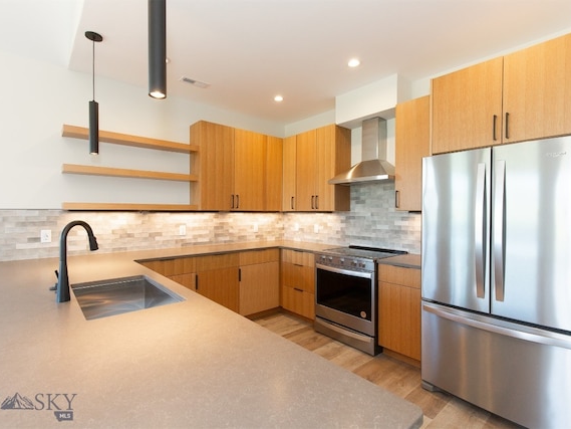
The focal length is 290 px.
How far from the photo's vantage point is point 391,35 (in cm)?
228

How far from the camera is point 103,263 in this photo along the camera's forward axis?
7.59ft

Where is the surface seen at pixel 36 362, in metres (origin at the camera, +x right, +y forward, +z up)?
(-0.70, 0.79, -0.41)

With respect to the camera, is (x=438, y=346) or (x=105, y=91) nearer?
(x=438, y=346)

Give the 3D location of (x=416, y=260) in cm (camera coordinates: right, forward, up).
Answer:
(117, 265, -41)

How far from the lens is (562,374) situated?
1694mm

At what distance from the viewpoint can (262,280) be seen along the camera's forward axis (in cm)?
358

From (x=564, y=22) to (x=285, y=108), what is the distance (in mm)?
2606

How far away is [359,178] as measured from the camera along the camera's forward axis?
9.93 feet

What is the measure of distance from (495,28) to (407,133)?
3.03 feet

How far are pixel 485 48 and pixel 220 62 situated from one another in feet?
7.45

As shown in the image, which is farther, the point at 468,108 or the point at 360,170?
the point at 360,170

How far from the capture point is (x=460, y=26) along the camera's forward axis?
219 cm

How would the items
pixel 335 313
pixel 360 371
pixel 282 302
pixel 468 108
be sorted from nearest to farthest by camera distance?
1. pixel 468 108
2. pixel 360 371
3. pixel 335 313
4. pixel 282 302

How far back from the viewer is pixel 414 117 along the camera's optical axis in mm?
2716

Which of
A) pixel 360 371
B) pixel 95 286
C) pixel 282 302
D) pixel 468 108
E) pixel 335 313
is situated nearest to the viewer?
pixel 95 286

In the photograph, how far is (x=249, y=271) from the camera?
346 cm

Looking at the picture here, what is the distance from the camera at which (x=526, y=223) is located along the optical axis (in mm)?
1793

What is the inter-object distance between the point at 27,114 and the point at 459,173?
357 centimetres

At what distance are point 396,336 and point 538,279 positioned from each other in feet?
3.97

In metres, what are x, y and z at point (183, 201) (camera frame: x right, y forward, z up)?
(-1.25, 3.50, 0.16)

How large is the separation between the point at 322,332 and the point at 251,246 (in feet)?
4.23

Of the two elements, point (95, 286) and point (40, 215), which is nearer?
point (95, 286)
